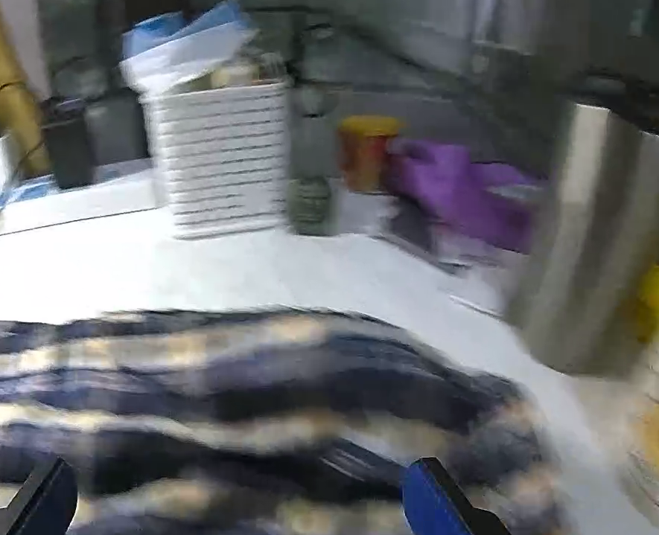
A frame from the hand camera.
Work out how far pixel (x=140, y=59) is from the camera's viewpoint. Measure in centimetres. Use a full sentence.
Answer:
Pixel (x=140, y=59) lies at roughly 27.6 centimetres from the camera.
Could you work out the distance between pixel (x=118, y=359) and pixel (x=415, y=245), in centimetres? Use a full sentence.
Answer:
In the real scene, pixel (x=118, y=359) and pixel (x=415, y=245) are separated by 22.0 centimetres, point to point.
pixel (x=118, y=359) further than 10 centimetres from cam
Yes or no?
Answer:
yes
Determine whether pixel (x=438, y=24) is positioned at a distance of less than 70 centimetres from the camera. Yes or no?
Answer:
yes
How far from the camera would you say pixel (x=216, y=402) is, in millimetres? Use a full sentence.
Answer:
The distance from the camera to pixel (x=216, y=402) is 175 millimetres.
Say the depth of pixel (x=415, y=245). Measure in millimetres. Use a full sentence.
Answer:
Relative to the camera, pixel (x=415, y=245) sits at a depth of 329 millimetres.
